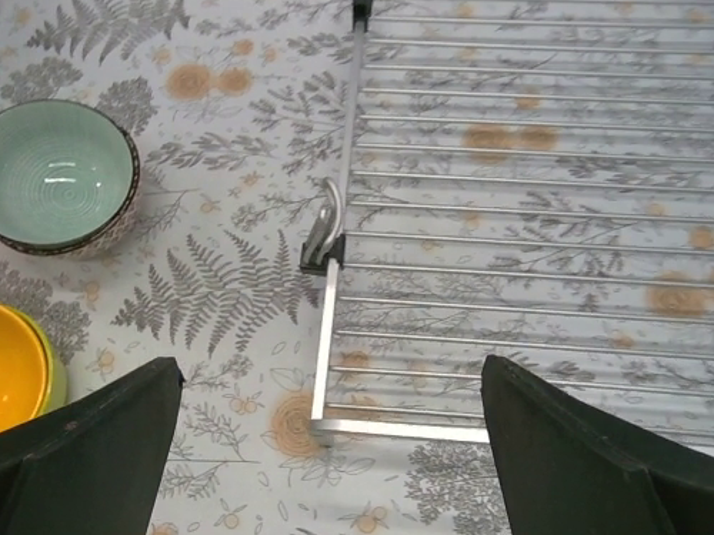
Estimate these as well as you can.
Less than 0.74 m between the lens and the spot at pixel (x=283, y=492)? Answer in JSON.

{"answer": true}

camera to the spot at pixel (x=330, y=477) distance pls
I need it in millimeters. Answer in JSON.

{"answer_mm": 367}

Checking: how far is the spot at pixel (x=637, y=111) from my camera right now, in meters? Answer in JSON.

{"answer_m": 0.465}

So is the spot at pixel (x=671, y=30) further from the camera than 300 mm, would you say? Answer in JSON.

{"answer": true}

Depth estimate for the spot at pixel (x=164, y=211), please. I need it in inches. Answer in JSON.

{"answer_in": 17.6}

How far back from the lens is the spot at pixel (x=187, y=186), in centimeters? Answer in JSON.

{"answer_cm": 45.5}

